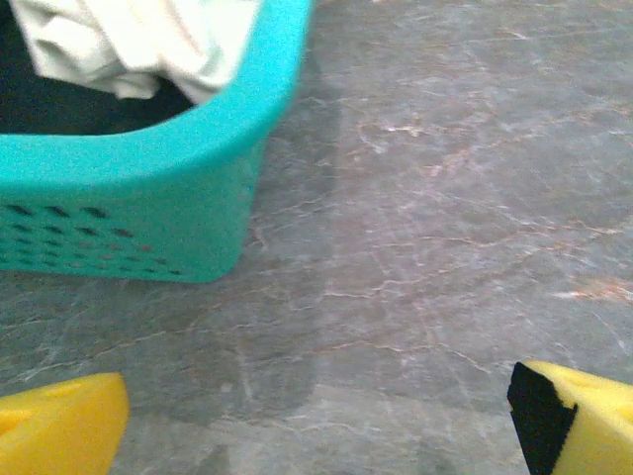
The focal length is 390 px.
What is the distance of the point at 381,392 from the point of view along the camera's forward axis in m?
0.14

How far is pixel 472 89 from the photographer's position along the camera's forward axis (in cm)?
24.5

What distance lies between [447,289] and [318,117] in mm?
129

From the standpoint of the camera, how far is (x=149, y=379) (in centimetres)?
14.8

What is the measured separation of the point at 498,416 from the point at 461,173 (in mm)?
119

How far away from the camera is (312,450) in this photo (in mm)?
132

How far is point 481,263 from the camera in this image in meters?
0.17

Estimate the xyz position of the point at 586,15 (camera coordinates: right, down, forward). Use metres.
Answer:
(0.209, -0.170, 0.294)

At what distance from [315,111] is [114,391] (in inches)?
7.59

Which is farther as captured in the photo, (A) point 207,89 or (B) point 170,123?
(A) point 207,89

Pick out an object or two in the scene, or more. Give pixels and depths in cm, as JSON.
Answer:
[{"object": "cream-white t-shirt", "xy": [139, 45], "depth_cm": 14.4}, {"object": "black cloth", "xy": [59, 104], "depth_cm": 16.7}, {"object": "teal basket", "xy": [149, 219], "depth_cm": 10.3}]

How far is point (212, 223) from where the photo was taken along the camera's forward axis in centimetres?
11.6

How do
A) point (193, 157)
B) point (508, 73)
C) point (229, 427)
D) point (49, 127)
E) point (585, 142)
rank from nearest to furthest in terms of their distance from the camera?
point (193, 157) < point (229, 427) < point (49, 127) < point (585, 142) < point (508, 73)

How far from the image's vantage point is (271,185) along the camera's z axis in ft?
0.67

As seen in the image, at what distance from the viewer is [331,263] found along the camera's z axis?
0.17 meters

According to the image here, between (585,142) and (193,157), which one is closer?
(193,157)

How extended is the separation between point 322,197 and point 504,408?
0.12m

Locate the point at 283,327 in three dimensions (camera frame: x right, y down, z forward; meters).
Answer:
(-0.011, 0.036, 0.158)
